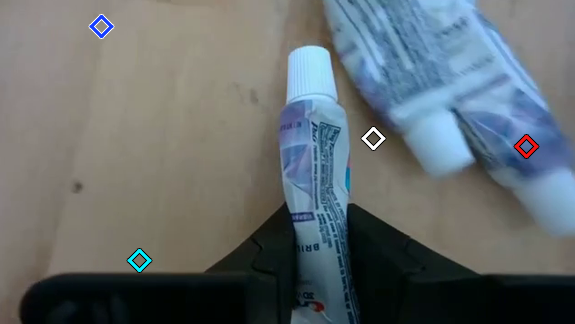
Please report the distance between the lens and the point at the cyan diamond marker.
Roughly 4.3 inches.
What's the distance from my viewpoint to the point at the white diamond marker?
Roughly 4.6 inches.
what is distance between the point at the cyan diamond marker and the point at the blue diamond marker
Roughly 3.6 inches.
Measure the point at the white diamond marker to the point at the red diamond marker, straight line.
Roughly 2.0 inches.
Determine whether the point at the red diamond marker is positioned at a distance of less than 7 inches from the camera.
Yes.
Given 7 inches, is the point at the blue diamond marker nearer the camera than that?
Yes.
